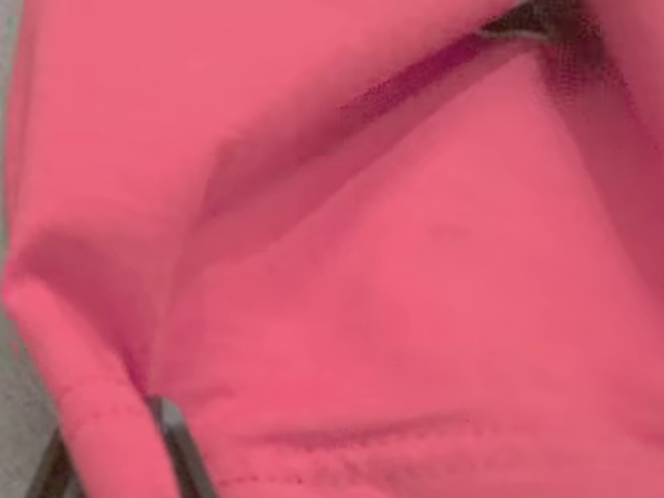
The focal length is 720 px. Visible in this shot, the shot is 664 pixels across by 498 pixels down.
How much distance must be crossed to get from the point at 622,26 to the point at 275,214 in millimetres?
90

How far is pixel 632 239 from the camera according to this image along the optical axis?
152 millimetres

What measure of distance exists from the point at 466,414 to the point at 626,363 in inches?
1.32

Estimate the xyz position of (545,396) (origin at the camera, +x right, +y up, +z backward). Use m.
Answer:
(0.031, -0.023, -0.120)

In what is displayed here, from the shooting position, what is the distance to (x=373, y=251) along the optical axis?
128 millimetres

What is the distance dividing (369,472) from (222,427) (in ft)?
0.07

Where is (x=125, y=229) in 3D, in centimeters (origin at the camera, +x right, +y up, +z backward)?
(-2.8, 0.3, -9.9)

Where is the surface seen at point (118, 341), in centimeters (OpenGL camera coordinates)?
(-2.9, -1.2, -9.7)

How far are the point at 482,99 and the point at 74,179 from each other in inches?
3.56

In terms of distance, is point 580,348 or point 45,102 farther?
point 580,348

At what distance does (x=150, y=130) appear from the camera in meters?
0.11

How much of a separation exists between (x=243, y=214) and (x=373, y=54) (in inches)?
1.49

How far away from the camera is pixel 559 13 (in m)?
0.19

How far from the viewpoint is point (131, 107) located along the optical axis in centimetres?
11.3

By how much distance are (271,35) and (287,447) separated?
71mm

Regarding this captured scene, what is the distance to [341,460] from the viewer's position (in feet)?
0.34

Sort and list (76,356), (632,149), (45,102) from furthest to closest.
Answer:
(632,149) > (45,102) > (76,356)

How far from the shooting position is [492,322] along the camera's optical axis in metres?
0.13

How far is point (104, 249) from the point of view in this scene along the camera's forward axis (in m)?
0.10

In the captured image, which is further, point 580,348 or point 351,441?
point 580,348

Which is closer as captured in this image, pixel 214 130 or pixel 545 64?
pixel 214 130

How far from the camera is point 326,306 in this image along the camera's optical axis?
0.392ft

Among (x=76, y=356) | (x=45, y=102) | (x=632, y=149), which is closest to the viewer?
(x=76, y=356)
